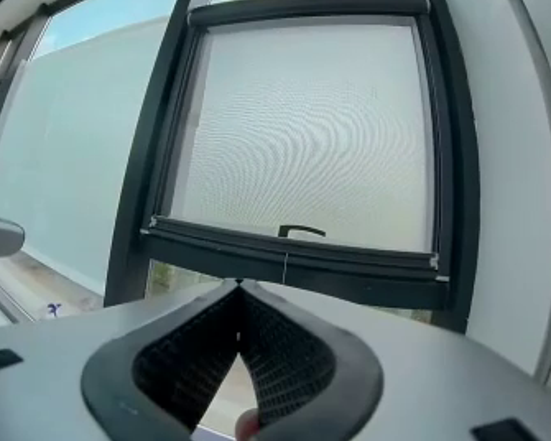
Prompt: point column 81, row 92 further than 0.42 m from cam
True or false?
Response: True.

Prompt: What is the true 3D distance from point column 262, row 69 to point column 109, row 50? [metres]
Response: 0.81 m.

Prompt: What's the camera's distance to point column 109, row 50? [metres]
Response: 0.82 m.

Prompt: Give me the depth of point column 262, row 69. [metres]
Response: 0.72 m.

